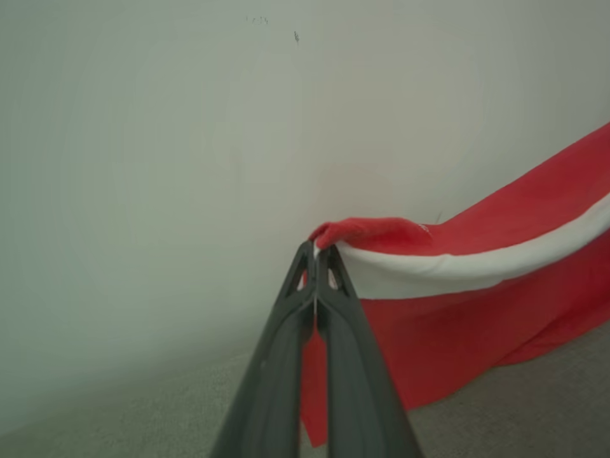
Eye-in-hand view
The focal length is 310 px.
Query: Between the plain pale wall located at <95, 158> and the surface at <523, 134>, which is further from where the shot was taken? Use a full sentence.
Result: Comparing the plain pale wall located at <95, 158> and the surface at <523, 134>, the more distant object is the surface at <523, 134>.
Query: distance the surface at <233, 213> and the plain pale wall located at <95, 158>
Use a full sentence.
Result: The distance separating the surface at <233, 213> and the plain pale wall located at <95, 158> is roughly 117 mm.
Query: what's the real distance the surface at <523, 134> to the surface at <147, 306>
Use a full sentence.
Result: As the crow flies, the surface at <523, 134> to the surface at <147, 306> is 457 mm.
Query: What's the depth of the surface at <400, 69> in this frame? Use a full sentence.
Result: Along the camera's viewing axis, the surface at <400, 69> is 283 mm out.
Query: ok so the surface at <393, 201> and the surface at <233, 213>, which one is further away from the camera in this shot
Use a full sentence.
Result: Between the surface at <393, 201> and the surface at <233, 213>, the greater distance from the camera belongs to the surface at <393, 201>.
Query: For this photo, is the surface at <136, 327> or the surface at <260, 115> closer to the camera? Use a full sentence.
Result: Comparing the surface at <136, 327> and the surface at <260, 115>, the smaller distance from the camera belongs to the surface at <260, 115>.
